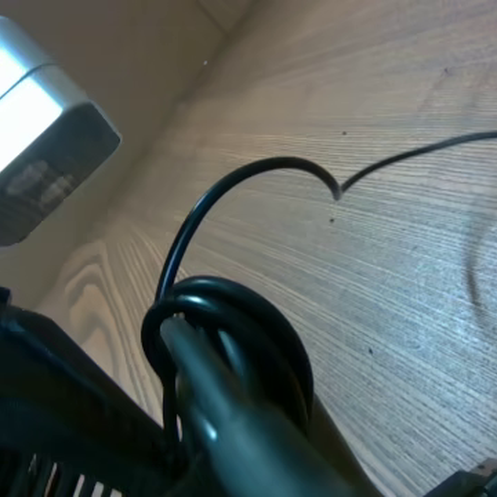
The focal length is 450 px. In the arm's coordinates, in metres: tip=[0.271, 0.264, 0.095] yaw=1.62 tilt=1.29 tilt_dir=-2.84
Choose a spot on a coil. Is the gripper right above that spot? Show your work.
Coil: at (243, 325)
Going straight down, the gripper lands at: (278, 412)
Offset right in the image ≈ 0.001 m
Offset up in the image ≈ 0.015 m
Image right, in the arm's axes = (cos(yaw), sin(yaw)) = (cos(1.62), sin(1.62)) = (-0.049, 0.999)
Image up, in the arm's axes = (-sin(yaw), cos(yaw)) = (-0.999, -0.049)
Move = offset right × image right + offset up × image up = 0.001 × (-0.049, 0.999) + 0.015 × (-0.999, -0.049) = (-0.015, 0.000) m
Goal = tip + move = (0.271, 0.264) + (-0.015, 0.000) = (0.256, 0.264) m
Length of the move = √((-0.015)² + 0.000²) = 0.015 m
Lined up (within 0.02 m)? 0.015 < 0.02, so yes
